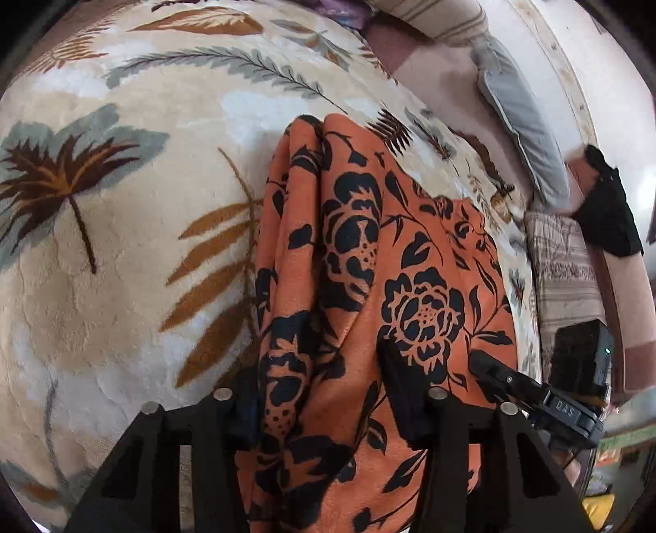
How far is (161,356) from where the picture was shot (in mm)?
89

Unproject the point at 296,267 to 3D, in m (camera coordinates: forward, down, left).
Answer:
(0.096, -0.005, 0.012)

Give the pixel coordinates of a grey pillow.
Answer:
[521, 111]

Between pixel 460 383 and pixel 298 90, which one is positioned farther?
pixel 298 90

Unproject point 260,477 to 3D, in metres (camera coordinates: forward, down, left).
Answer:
(0.074, 0.077, 0.027)

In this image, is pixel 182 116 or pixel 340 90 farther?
pixel 340 90

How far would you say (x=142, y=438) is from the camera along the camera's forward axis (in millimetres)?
50

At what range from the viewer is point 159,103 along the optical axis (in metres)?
0.112

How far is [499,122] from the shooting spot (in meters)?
0.437

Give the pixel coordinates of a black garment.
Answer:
[611,213]

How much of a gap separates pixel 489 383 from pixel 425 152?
0.325m

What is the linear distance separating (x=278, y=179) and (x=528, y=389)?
21.8 centimetres

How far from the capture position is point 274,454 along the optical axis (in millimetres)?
79

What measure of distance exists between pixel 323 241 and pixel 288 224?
0.053ft

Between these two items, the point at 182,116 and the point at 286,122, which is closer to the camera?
the point at 182,116

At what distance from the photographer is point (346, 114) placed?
23.9 centimetres

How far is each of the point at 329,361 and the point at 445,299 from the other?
0.087 meters

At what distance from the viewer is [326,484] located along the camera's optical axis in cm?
6.6

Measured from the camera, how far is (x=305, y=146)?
4.46 inches
